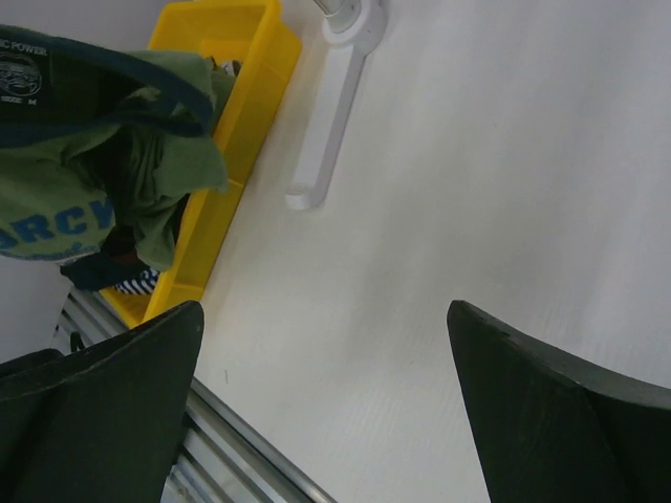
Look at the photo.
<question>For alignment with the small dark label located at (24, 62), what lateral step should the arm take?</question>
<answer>19.2 cm to the left, roughly.</answer>
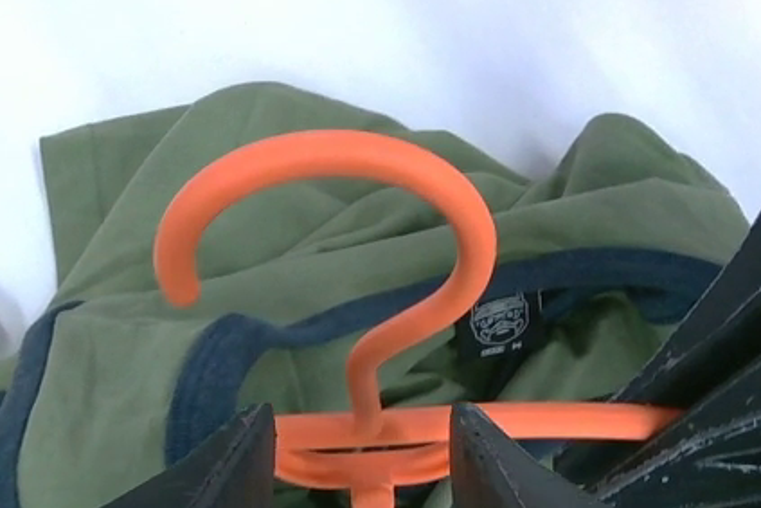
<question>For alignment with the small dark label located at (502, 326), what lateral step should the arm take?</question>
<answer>5.8 cm to the right, roughly.</answer>
